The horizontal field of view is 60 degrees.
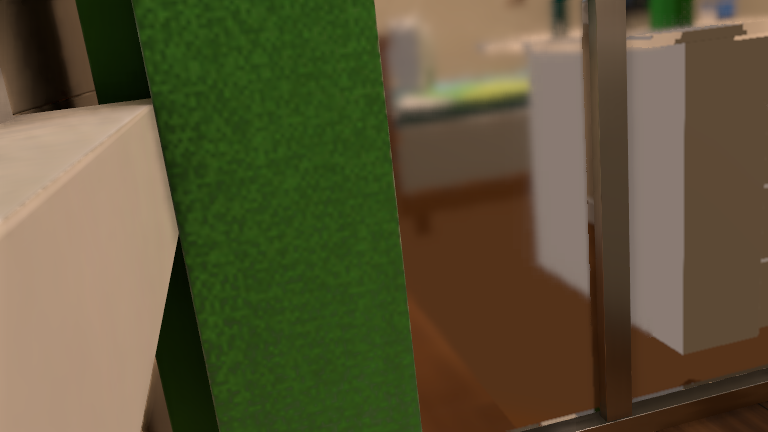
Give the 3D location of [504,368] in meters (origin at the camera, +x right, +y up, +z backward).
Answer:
(0.238, -0.302, -1.305)

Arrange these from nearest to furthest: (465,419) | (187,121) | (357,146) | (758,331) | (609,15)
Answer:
(187,121) < (357,146) < (609,15) < (465,419) < (758,331)

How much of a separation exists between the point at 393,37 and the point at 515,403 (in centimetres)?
75.6

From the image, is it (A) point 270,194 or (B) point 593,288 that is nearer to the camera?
(A) point 270,194

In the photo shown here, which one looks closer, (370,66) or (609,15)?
(370,66)

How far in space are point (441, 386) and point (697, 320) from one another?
0.574m

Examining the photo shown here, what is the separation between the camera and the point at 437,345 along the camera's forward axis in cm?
125.6

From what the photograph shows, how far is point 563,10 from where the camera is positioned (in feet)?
3.816

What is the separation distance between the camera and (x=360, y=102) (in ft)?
1.165

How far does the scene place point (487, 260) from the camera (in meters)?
1.240

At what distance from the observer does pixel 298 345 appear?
0.379m

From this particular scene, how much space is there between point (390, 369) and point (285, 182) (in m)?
0.131

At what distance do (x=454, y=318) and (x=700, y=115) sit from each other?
0.619 m

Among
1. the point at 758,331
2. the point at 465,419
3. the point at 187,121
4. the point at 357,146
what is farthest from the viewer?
the point at 758,331

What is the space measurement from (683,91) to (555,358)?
0.576 m

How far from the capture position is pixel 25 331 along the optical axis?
97 mm

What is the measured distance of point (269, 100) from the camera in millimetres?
343

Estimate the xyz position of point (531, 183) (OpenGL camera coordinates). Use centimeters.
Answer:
(27.4, 6.0, -122.6)

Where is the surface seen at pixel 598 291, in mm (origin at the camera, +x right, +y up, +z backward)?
(425, -150, -1308)

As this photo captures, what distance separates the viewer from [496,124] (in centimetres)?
118.2

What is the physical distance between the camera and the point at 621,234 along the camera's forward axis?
1270 mm

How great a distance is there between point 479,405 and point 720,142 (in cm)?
70.7
